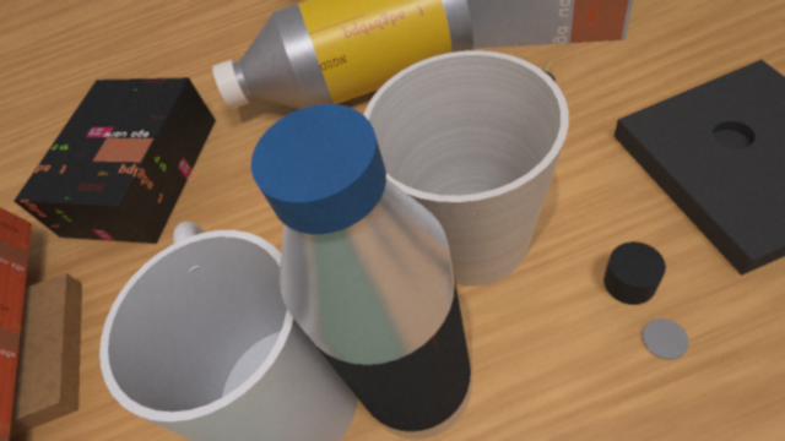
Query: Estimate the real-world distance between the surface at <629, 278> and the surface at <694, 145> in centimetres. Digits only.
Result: 9.6
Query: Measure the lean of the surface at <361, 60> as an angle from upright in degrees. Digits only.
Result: 16
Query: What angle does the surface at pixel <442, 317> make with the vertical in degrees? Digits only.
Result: 0
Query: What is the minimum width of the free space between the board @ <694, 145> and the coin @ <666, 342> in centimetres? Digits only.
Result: 4.3
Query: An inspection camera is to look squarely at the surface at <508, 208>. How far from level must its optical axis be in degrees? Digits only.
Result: 8
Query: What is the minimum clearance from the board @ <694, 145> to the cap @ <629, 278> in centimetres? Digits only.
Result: 3.6
